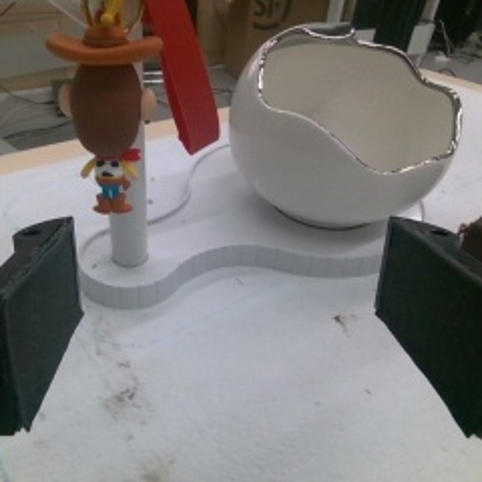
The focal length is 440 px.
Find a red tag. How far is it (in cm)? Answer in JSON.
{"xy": [185, 75], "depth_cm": 18.6}
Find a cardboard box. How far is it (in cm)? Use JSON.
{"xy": [258, 29], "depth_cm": 243.9}
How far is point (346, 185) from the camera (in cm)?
23.0
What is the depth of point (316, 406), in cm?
19.1
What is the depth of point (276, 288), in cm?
25.2
